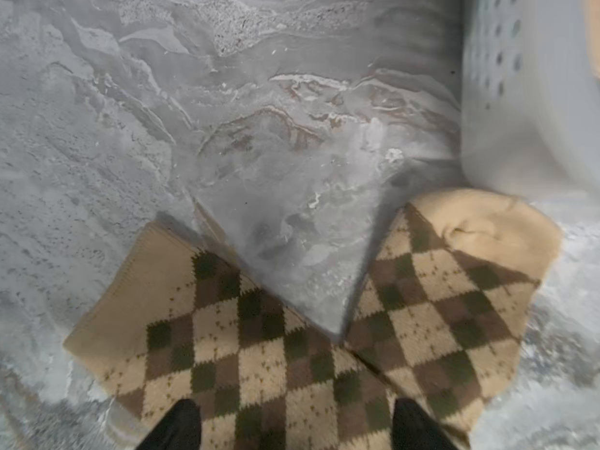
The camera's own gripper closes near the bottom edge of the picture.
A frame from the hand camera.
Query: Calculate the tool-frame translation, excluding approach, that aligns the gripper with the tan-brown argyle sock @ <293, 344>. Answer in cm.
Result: Move the gripper 0.3 centimetres to the left and 2.4 centimetres down.
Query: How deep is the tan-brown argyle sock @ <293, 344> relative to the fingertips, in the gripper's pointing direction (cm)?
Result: 5.4 centimetres along the approach axis.
